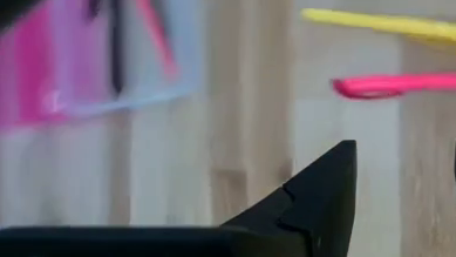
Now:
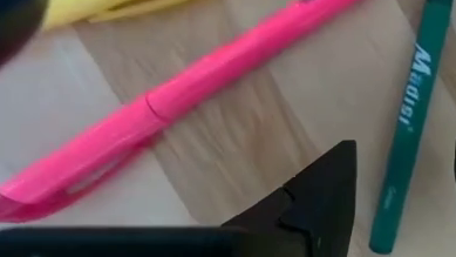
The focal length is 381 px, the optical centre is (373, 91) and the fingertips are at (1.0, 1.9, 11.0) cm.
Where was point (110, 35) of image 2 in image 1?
[413, 46]
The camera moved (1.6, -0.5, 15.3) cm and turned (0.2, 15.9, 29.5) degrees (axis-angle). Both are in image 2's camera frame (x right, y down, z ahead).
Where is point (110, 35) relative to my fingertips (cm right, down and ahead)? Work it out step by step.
Match in image 1: (413, 46)
Lens distortion: small
Without the rotation = (413, 46) rotated by (-0.2, -15.9, -29.5) degrees = (283, 60)
Shift in x = 283 - 110 = 173 px
Pixels from centre = 283 - 373 = -90 px
Depth = (focal length * move right - pixels from centre * move ahead) / shift = (381 * 1.6 - (-90) * 15.3) / 173 = (609.6 - (-1377)) / 173 = 1986.6 / 173 = 11.5 cm
Right of the camera = (x - centre x) * depth / focal length = (110 - 373) * 11.5 / 381 = -7.9 cm
Down from the camera = (y - centre y) * depth / focal length = (35 - 91) * 11.5 / 381 = -1.7 cm
Offset = (right, down, depth) - fingertips = (-7.9, -1.7, 11.5) - (1.0, 1.9, 11.0) = (-8.9, -3.6, 0.5) cm
Would closing now pinch that exact spot? no
